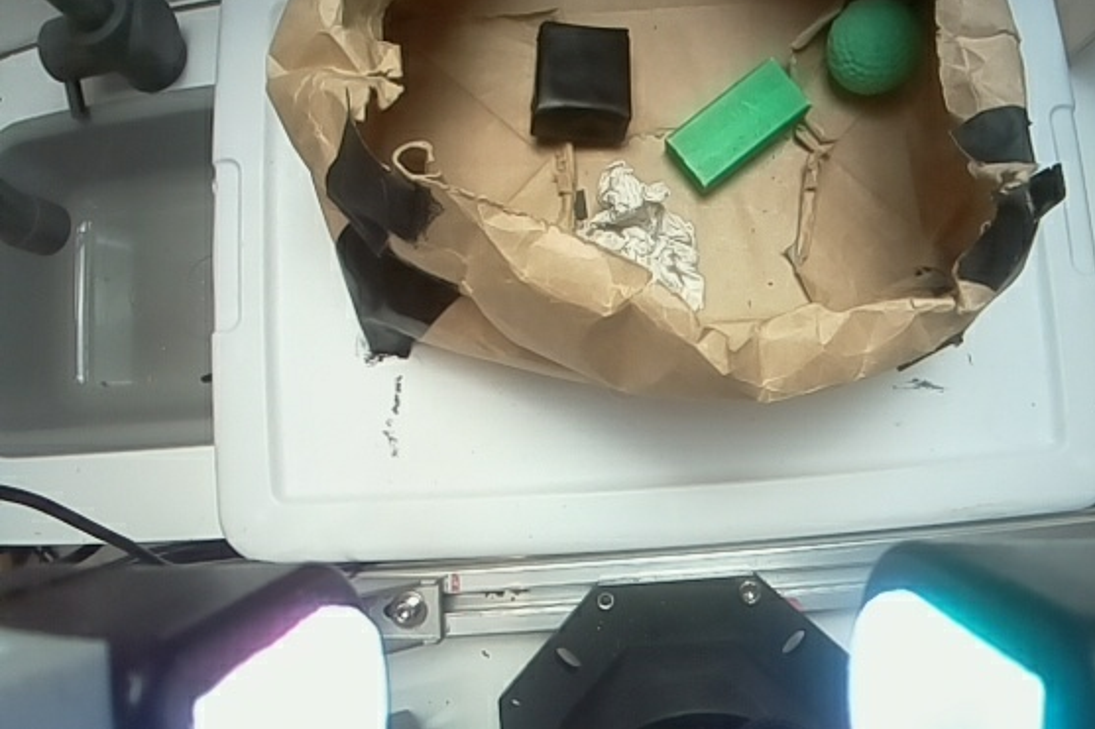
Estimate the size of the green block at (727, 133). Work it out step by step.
True size ≈ 6.5 cm
Opposite edges: (683, 168), (795, 81)
Size in the image = √((795 − 683)² + (168 − 81)²) = 142 px
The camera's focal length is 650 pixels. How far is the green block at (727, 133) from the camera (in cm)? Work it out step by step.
Depth = focal length × true size / size in the image = 650 × 6.5 / 142 = 29.8 cm
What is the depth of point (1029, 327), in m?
0.294
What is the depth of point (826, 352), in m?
0.187
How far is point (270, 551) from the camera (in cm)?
29.1
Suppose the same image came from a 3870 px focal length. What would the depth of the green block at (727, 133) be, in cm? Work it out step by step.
Depth = focal length × true size / size in the image = 3870 × 6.5 / 142 = 177.1 cm
